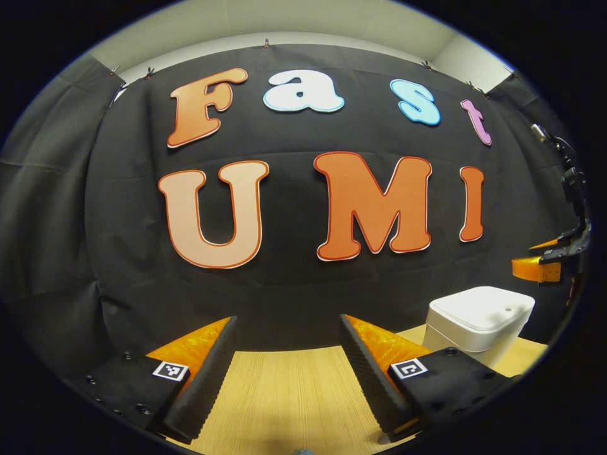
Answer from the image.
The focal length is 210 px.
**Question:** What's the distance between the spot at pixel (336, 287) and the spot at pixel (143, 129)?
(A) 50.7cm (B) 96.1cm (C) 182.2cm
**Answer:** B

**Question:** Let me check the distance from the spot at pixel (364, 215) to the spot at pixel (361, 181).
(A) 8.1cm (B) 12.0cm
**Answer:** B

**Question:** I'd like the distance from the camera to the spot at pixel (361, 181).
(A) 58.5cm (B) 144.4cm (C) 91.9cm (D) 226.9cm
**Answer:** A

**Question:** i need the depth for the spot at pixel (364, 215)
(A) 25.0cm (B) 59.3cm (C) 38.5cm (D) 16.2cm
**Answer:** B

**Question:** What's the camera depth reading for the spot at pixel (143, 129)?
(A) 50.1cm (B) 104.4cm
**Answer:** A

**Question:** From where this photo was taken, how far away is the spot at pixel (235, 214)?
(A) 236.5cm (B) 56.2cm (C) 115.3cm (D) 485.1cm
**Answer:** B

